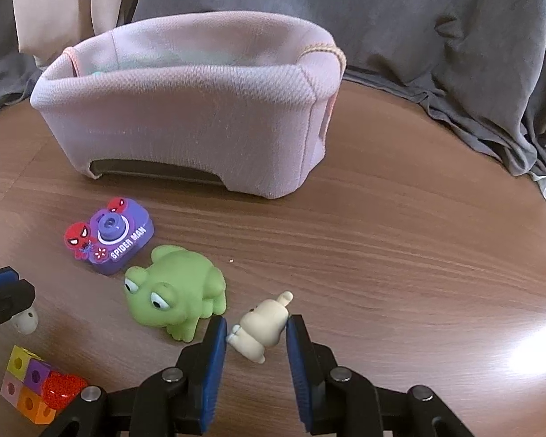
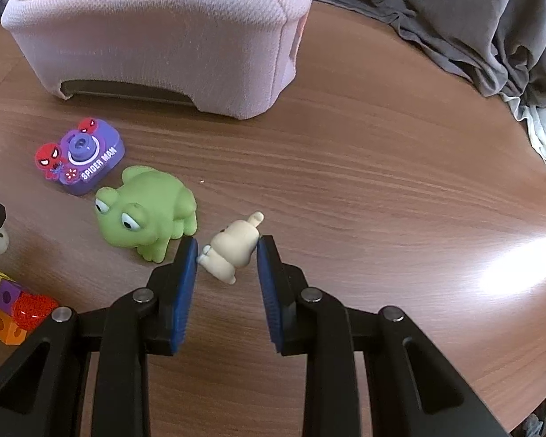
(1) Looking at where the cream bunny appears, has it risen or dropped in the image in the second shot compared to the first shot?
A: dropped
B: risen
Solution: B
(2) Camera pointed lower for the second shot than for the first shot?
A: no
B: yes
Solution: B
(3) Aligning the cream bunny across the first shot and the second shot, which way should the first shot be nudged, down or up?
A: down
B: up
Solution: B
